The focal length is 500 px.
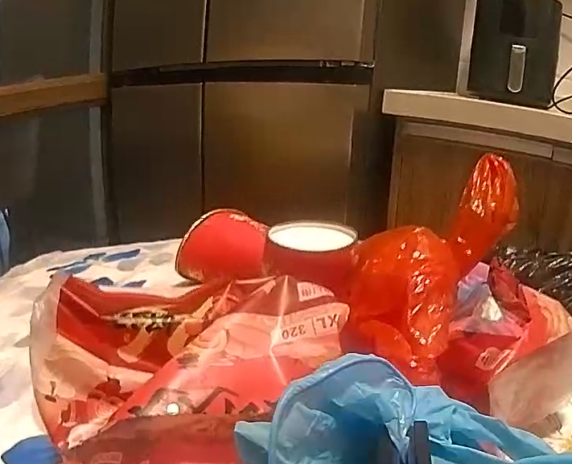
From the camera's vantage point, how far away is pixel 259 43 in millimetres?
938

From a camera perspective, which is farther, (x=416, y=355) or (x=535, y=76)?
(x=535, y=76)

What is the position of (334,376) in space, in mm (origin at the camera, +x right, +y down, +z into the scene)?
(10, 32, 107)

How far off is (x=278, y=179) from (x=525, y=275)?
2.306 feet

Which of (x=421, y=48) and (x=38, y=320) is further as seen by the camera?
(x=421, y=48)

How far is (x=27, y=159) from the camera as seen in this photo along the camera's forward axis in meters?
1.143

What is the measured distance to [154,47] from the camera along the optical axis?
109.6cm

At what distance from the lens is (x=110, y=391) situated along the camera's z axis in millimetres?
180

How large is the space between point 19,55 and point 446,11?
42.48 inches

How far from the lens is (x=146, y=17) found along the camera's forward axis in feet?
3.572

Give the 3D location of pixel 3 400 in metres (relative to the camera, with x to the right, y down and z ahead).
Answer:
(-0.172, 0.086, 0.247)

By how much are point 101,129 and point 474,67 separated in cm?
98.3

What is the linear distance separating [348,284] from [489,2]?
1.146 metres

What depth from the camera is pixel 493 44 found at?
3.516 feet

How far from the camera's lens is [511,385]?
8.01 inches

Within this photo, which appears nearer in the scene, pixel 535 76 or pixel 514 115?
pixel 514 115

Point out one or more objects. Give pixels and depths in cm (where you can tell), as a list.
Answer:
- twisted red plastic bag (431, 277): 19.2 cm
- clear red-printed wrapper (182, 373)
- blue disposable glove (375, 413): 10.6 cm

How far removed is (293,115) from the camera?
0.942 metres
